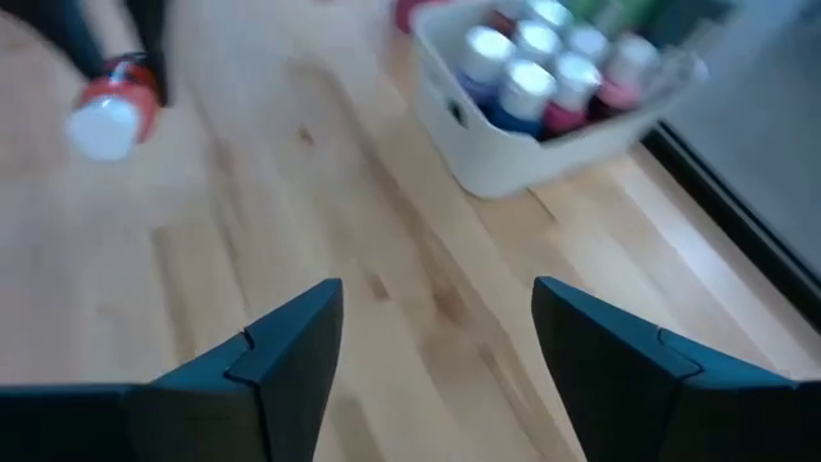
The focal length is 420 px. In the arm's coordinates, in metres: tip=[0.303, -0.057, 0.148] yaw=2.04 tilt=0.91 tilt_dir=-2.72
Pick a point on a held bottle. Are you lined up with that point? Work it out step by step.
Held bottle: at (114, 114)
Spot straight below the gripper: (411, 401)
Error right in the picture ≈ -0.150 m
Error up in the picture ≈ 0.110 m
Picture right, in the arm's axes = (cos(yaw), sin(yaw)) = (cos(2.04), sin(2.04)) = (-0.452, 0.892)
Picture up, in the arm's axes = (-sin(yaw), cos(yaw)) = (-0.892, -0.452)
Move = error right × picture right + error up × picture up = -0.150 × (-0.452, 0.892) + 0.110 × (-0.892, -0.452) = (-0.030, -0.184) m
Target = tip + move = (0.303, -0.057) + (-0.030, -0.184) = (0.273, -0.241) m
Distance to move = √((-0.030)² + (-0.184)²) = 0.186 m
Lined up (within 0.02 m)? 0.186 ≥ 0.02, so no
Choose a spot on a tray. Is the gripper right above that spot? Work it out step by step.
Tray: at (552, 122)
Spot straight below the gripper: (411, 401)
Error right in the picture ≈ 0.090 m
Error up in the picture ≈ 0.163 m
Picture right, in the arm's axes = (cos(yaw), sin(yaw)) = (cos(2.04), sin(2.04)) = (-0.452, 0.892)
Picture up, in the arm's axes = (-sin(yaw), cos(yaw)) = (-0.892, -0.452)
Move = error right × picture right + error up × picture up = 0.090 × (-0.452, 0.892) + 0.163 × (-0.892, -0.452) = (-0.186, 0.007) m
Target = tip + move = (0.303, -0.057) + (-0.186, 0.007) = (0.117, -0.050) m
Distance to move = √((-0.186)² + 0.007²) = 0.186 m
Lined up (within 0.02 m)? 0.186 ≥ 0.02, so no
